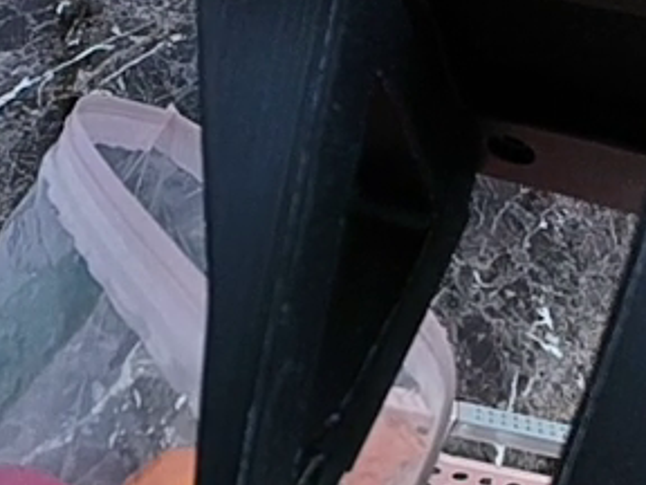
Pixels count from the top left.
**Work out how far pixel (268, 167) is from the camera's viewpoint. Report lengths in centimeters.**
Around 7.2 cm.

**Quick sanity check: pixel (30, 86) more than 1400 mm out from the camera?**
Nope

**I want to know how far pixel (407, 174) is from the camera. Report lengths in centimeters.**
I'd estimate 10.2 cm.

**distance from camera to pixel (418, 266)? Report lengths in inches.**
I'd estimate 4.3 in.

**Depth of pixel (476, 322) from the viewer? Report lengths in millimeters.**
Its depth is about 500 mm.

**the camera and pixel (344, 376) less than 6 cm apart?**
Nope

